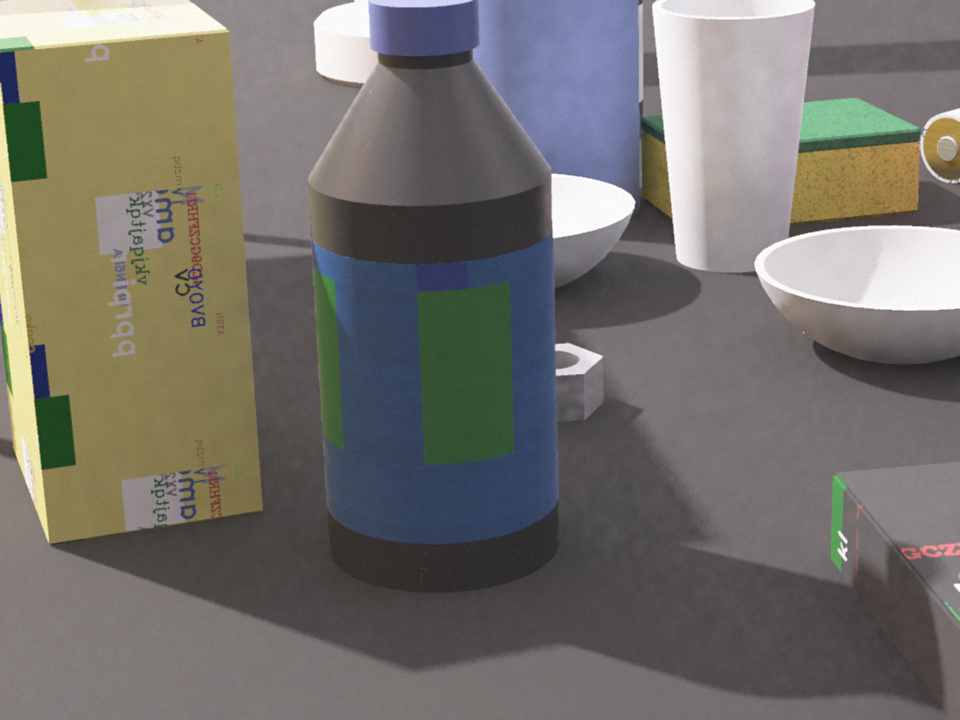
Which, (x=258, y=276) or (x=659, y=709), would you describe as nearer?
(x=659, y=709)

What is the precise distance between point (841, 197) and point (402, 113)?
1.360 feet

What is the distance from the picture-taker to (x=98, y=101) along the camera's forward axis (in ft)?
1.964

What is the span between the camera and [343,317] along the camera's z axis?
579 millimetres

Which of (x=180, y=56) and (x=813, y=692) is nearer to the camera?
(x=813, y=692)

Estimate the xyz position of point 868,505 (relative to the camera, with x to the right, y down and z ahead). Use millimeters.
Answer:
(106, 40, 578)

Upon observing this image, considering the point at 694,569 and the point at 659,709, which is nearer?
the point at 659,709

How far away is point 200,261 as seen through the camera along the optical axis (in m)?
0.623

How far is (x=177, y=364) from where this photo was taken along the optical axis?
63.0 centimetres

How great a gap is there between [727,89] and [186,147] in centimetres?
29.9

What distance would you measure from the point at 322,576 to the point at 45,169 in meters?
0.139

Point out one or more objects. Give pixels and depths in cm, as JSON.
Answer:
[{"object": "bottle", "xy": [435, 318], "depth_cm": 56.9}, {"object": "cup", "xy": [731, 123], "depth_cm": 84.9}]

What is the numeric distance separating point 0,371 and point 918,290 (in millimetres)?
347

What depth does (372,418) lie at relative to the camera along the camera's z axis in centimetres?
58.3

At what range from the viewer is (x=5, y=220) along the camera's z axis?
0.628 meters

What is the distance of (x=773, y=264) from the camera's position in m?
0.796

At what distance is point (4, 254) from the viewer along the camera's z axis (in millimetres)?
646

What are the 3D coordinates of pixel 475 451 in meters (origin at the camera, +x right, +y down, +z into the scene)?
(-0.001, 0.025, 0.583)
